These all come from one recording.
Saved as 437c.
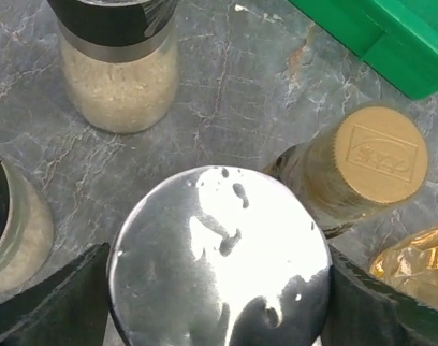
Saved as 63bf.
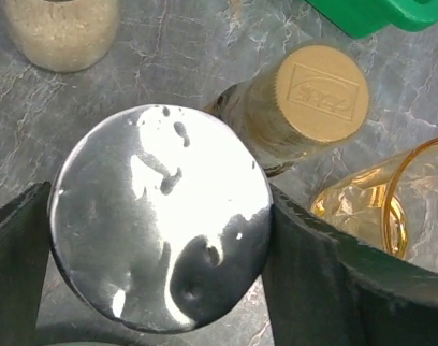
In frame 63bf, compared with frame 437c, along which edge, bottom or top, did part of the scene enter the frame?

bottom

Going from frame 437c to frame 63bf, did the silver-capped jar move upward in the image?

yes

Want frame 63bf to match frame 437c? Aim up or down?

up

